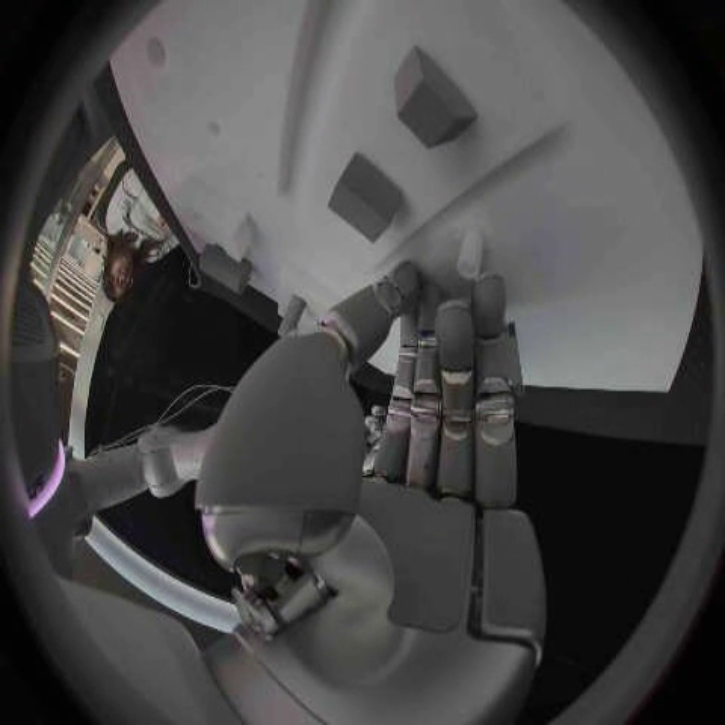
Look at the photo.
Q: In this picture, how far from the camera is pixel (183, 308)? Give it in inches.
A: 34.1 inches
Q: What distance is there between pixel (183, 308) and pixel (348, 277)? Give it in inches.
A: 49.8 inches
Q: Give me the depth of pixel (407, 231). Give it in inches.
A: 3.2 inches
Q: how far between pixel (231, 174) and pixel (388, 246)
Give it in inches.
A: 4.2 inches
Q: Report the point-to-point distance between pixel (407, 231) and pixel (307, 230). Give it in inches.
A: 2.7 inches
